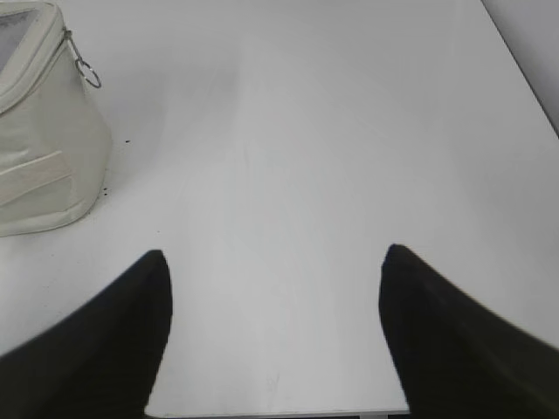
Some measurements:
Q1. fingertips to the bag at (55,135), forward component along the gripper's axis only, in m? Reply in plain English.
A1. Along the gripper's pointing direction, the bag at (55,135) lies ahead of the fingertips by 0.219 metres.

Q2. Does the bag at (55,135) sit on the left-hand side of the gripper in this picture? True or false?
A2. true

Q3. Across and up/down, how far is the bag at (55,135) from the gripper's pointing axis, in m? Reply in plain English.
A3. To line the gripper up with the bag at (55,135) in its own frame, it should move 0.163 metres to the left and 0.022 metres down.

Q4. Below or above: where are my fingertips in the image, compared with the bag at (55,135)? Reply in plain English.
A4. In the image, the fingertips are below the bag at (55,135).

